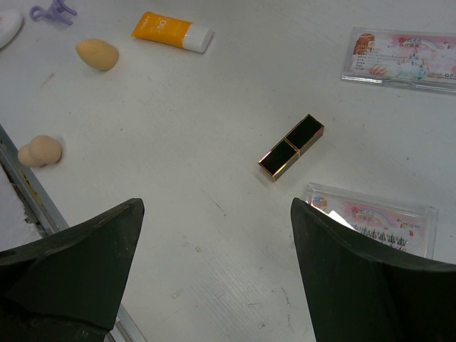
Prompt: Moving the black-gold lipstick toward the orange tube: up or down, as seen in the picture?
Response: Up.

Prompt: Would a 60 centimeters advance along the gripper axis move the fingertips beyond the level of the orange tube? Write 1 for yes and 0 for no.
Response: 1

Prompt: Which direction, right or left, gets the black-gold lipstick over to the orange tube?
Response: Left.

